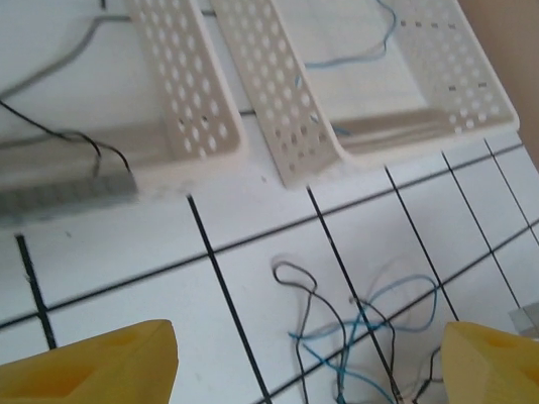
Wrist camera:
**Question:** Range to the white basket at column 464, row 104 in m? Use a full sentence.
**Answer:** The camera is 0.439 meters from the white basket at column 464, row 104.

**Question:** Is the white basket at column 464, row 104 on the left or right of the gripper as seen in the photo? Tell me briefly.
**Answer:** Right, no doubt.

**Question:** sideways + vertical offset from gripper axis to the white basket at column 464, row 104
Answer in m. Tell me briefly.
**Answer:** It's 0.175 meters right and 0.033 meters down.

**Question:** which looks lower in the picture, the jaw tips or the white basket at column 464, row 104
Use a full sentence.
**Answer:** In the picture, the jaw tips appear lower than the white basket at column 464, row 104.

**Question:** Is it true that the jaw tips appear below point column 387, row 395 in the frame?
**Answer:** No.

